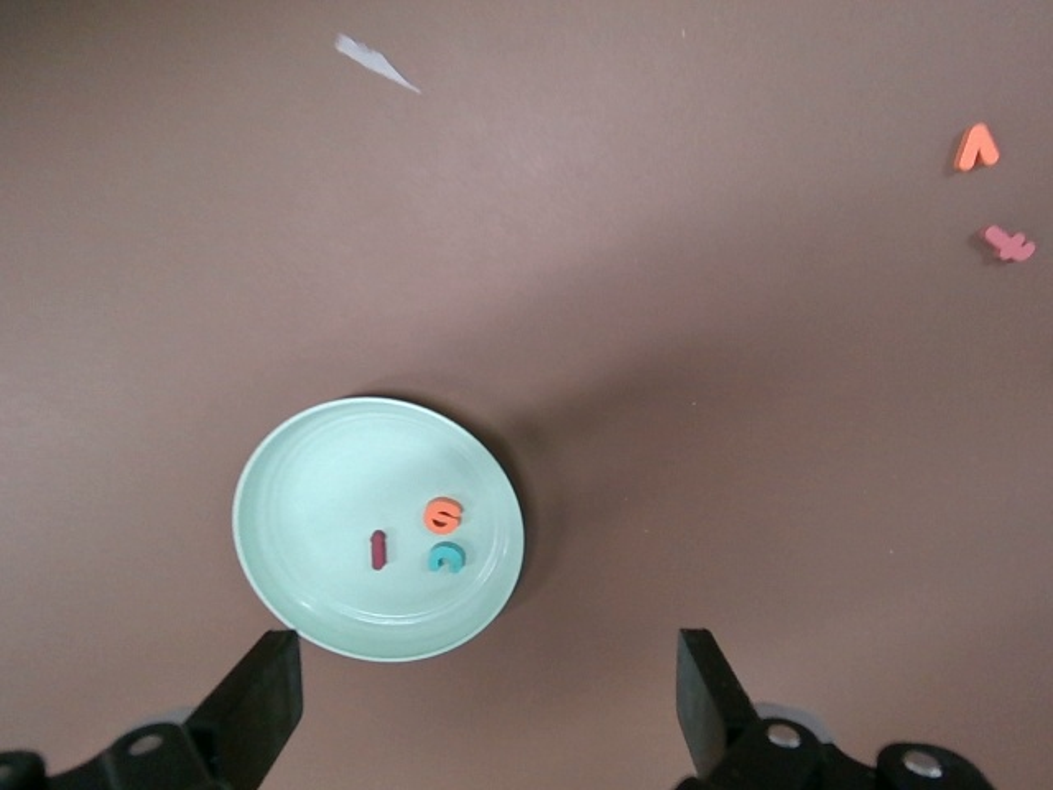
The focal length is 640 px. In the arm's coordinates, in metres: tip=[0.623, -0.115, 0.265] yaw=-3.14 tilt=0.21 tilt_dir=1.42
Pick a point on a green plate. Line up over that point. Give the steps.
Green plate: at (352, 468)
Where the gripper would land: (528, 375)
Gap right in the image: about -0.121 m
Gap up in the image: about -0.062 m
Image right, in the arm's axes = (cos(yaw), sin(yaw)) = (cos(-3.14), sin(-3.14)) = (-1.000, -0.002)
Image up, in the arm's axes = (-sin(yaw), cos(yaw)) = (0.002, -1.000)
Move = gap right * image right + gap up * image up = -0.121 * (-1.000, -0.002) + (-0.062) * (0.002, -1.000) = (0.121, 0.062) m
Goal = tip + move = (0.623, -0.115) + (0.121, 0.062) = (0.744, -0.053) m
Length of the move = sqrt(0.121^2 + 0.062^2) = 0.136 m
Lined up already (within 0.02 m)? 0.136 >= 0.02, so no
